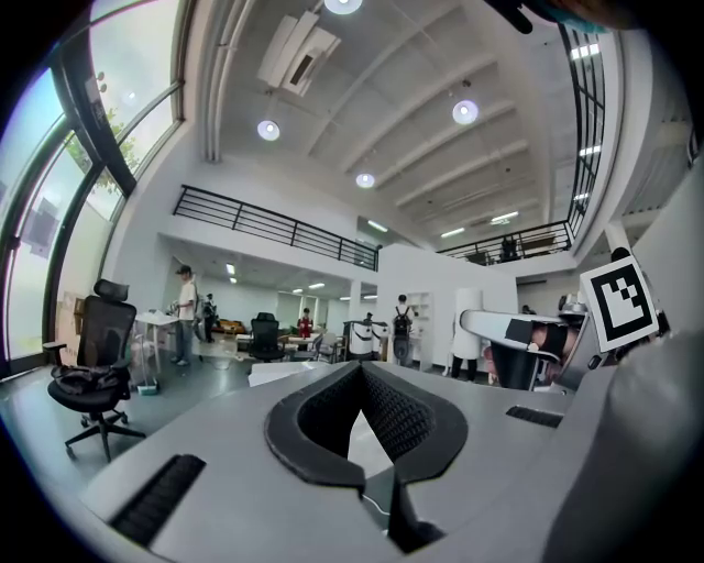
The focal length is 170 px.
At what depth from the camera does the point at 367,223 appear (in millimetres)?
7284

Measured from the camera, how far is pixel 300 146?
4.109m

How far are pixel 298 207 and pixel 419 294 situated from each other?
4104mm

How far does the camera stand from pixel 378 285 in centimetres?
549.0

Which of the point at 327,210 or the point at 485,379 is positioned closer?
the point at 485,379

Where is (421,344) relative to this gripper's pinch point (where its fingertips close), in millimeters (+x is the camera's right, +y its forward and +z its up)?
(1481, 3346, -1388)

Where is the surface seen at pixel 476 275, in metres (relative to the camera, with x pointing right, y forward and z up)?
(2.731, 3.264, 0.118)

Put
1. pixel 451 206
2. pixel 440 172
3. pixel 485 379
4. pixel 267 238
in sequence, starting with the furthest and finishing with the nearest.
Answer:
pixel 451 206, pixel 440 172, pixel 267 238, pixel 485 379

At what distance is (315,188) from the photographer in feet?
15.522

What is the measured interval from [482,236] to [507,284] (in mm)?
5378

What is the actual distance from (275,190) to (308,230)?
1.466 m

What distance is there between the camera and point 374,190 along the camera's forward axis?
6128 mm

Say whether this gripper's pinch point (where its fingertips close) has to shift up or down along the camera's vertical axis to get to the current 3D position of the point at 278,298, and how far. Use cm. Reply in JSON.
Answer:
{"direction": "down", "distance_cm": 78.0}

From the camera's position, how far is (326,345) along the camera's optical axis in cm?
334.2

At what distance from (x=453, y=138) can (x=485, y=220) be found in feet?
14.510

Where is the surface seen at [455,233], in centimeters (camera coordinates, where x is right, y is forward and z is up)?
(513.3, 759.4, 241.0)

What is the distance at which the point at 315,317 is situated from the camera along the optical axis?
830.0 centimetres

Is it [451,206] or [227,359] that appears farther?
[451,206]

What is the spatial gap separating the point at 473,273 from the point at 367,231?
5.324 m

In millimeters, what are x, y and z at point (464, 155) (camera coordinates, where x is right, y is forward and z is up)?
(3488, 3994, 4007)

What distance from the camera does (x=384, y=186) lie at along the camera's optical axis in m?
5.804

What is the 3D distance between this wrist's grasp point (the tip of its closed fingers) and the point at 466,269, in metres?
4.218

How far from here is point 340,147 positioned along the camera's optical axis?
430.4 cm

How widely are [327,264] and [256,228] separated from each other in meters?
2.070

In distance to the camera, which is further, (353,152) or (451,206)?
(451,206)

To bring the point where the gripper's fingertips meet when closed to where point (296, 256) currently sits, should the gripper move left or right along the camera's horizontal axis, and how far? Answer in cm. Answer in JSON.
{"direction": "left", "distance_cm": 150.6}

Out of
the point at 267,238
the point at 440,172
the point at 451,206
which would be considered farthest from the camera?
the point at 451,206
